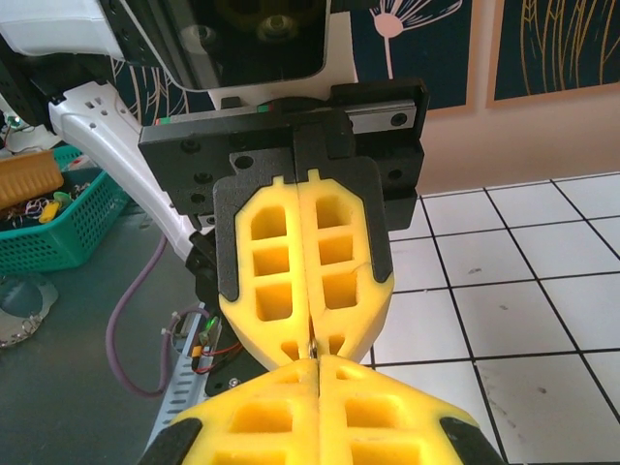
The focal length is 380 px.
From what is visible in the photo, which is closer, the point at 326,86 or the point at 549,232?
the point at 326,86

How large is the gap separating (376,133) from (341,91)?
0.021 meters

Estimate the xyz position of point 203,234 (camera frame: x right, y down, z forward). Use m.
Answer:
(-0.102, -0.002, 0.369)

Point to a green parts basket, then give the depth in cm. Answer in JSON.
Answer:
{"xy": [48, 217], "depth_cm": 58.5}

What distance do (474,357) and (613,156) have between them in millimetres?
491

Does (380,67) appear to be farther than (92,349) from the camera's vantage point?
Yes

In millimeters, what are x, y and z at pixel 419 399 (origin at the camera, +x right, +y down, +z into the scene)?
(20, 29, 69)

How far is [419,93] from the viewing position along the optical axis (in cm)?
13.6

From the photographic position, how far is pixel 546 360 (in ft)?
1.208

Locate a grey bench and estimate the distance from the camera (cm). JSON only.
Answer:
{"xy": [86, 319], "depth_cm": 53.9}

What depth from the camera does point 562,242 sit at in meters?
0.486

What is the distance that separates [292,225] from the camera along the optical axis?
11.4 centimetres

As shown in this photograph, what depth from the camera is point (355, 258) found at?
111mm

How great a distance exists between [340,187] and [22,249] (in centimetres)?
65.3

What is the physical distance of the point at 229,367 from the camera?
1.378 ft

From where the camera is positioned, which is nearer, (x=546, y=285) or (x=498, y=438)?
(x=498, y=438)

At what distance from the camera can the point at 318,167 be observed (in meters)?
0.119

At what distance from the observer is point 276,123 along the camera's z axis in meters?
0.127

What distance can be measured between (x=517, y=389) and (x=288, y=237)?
0.343 metres
